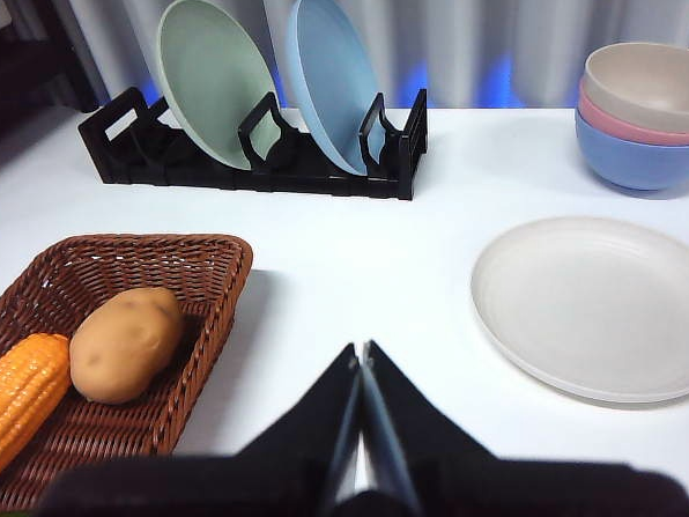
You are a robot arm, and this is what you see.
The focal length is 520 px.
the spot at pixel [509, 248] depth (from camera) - 47 cm
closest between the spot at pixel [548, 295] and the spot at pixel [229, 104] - The spot at pixel [548, 295]
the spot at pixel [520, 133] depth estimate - 67 cm
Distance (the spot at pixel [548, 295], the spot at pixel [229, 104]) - 44 cm
